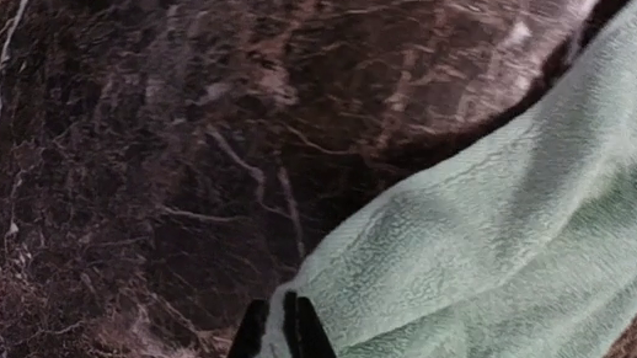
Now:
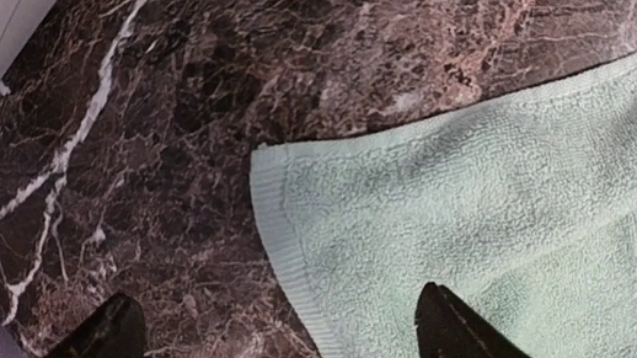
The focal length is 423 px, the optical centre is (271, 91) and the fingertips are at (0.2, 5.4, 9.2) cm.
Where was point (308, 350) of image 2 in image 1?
[183, 318]
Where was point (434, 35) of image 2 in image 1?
[235, 25]
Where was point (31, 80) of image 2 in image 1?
out of view
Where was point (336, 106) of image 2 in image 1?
[159, 101]
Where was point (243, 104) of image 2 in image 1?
[90, 107]
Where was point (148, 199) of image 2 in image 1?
[40, 194]
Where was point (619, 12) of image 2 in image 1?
out of view
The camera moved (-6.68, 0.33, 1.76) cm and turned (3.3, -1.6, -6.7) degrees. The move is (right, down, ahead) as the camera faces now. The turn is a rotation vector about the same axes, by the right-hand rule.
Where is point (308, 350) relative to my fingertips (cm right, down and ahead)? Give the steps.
Match in image 1: (183, 318)
Lens distortion: too large to triangulate
Estimated depth ~ 16.0 cm
Right of the camera ~ 1.6 cm
Down from the camera ~ 11.3 cm
From the fingertips = (right, down, depth) - fingertips = (1.6, 11.3, 16.0) - (0.2, 5.4, 9.2) = (1.4, 5.9, 6.8) cm
Would the fingertips close on that exact spot? no
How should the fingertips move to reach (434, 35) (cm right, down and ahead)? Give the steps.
Match in image 1: (235, 25)
Lens distortion: small
With the camera's turn undone = (235, 25) rotated by (-3.3, 1.6, 6.7) degrees = (254, 47)
Disparity in x = 254 - 434 = -180 px
Pixels from centre = 254 - 271 = -17 px
Depth = (focal length * move right - pixels from centre * move ahead) / disparity = (423 * (-6.68) - (-17) * 1.76) / (-180) = (-2825.64 - (-29.92)) / (-180) = -2795.72 / (-180) = 15.5 cm
Right of the camera ~ 6.4 cm
Down from the camera ~ -2.2 cm
From the fingertips = (right, down, depth) - fingertips = (6.4, -2.2, 15.5) - (0.2, 5.4, 9.2) = (6.2, -7.6, 6.3) cm
Would the fingertips close on that exact spot? no
